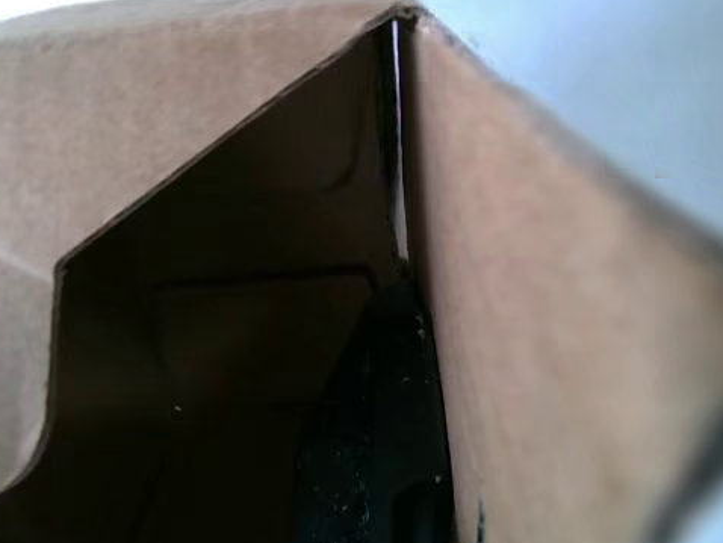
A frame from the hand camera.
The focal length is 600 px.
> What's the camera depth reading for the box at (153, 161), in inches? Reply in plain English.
Somewhere near 1.8 inches.
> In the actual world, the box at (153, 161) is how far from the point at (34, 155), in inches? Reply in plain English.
About 0.4 inches, straight-line.
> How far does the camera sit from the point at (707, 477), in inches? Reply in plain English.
About 1.1 inches from the camera.
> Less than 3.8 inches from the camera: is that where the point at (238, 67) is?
Yes.
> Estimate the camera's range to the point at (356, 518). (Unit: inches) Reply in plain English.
2.2 inches, roughly.
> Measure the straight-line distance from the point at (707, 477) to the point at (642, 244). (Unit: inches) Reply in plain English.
Best guess: 0.5 inches.
